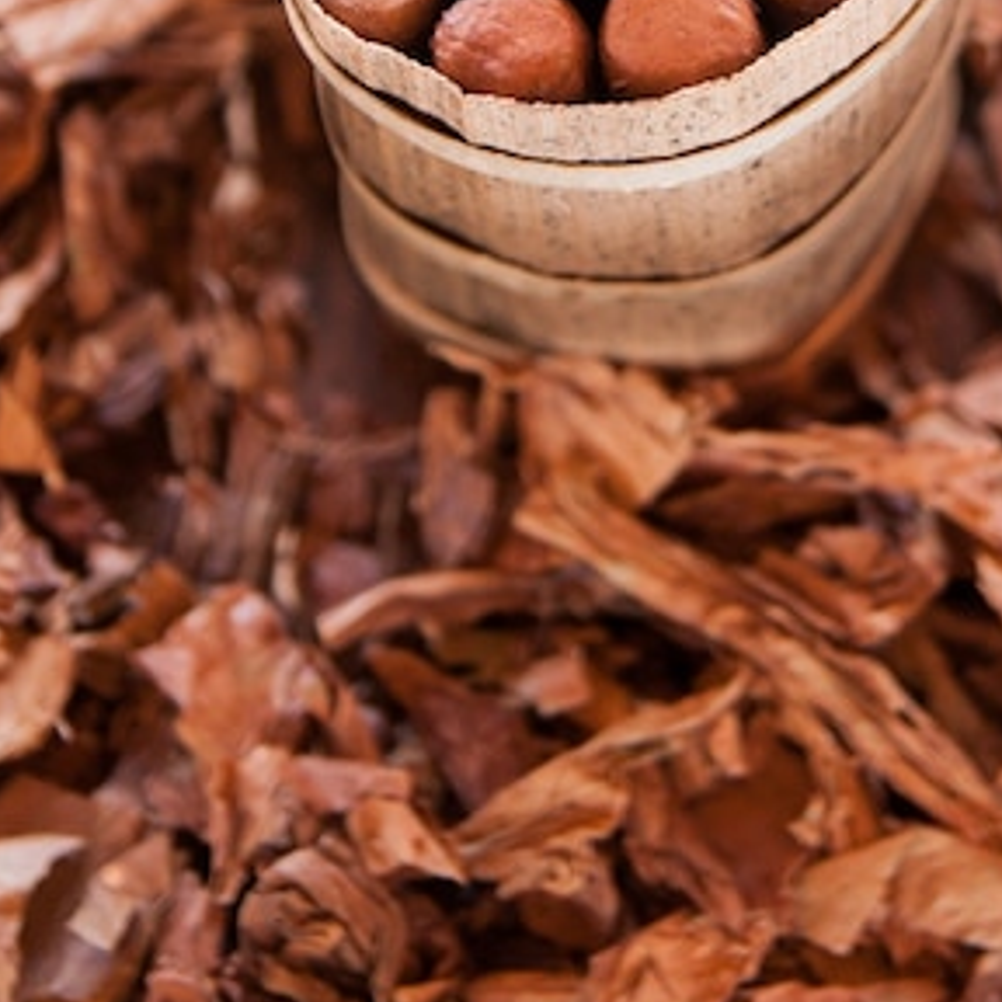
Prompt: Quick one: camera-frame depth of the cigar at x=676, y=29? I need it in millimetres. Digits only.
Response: 366

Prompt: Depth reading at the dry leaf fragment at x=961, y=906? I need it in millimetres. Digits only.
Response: 400

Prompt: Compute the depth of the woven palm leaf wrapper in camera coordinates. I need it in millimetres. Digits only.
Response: 369

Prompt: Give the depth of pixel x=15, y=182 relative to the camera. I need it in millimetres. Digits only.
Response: 452

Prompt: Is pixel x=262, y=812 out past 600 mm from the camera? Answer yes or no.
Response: no

